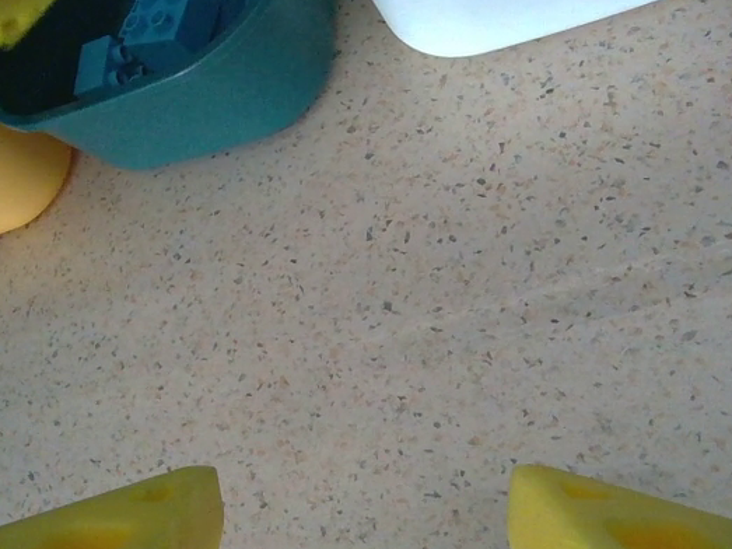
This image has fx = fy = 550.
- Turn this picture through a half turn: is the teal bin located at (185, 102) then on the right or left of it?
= right
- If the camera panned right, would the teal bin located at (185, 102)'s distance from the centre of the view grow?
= yes
